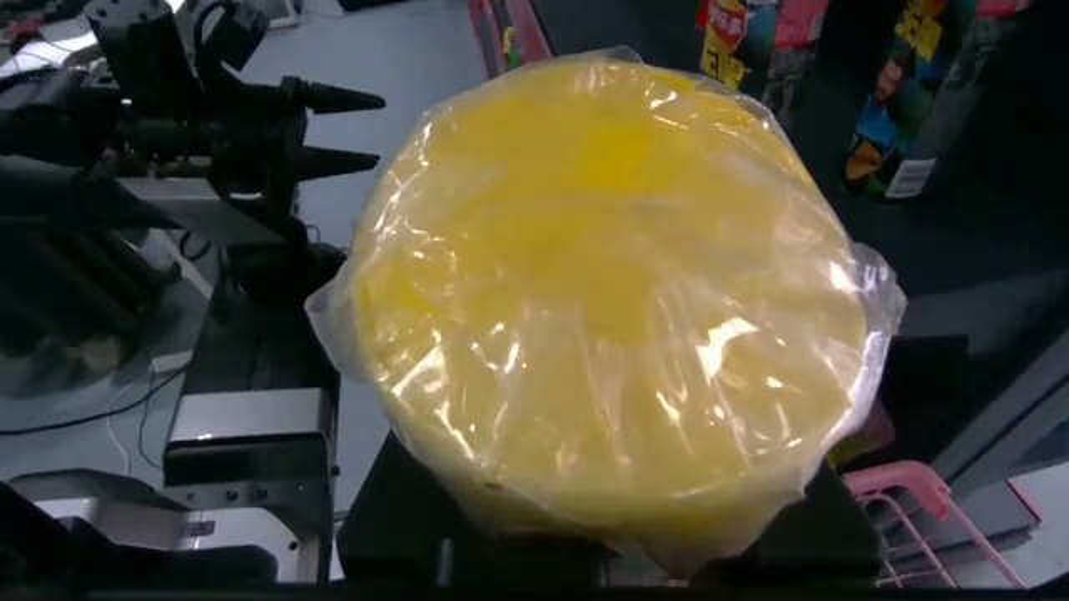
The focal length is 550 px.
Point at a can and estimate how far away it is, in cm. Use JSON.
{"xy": [952, 32], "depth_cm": 31.0}
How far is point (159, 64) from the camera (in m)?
0.408
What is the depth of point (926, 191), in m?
0.428
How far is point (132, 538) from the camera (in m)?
0.416
